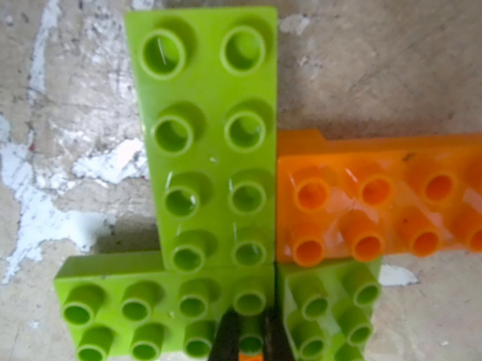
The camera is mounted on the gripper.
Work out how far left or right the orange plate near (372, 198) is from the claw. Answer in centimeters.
right: 3.2 centimeters
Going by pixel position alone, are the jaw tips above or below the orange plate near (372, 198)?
below
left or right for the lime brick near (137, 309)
left
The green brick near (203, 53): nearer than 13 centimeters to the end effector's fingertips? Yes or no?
yes
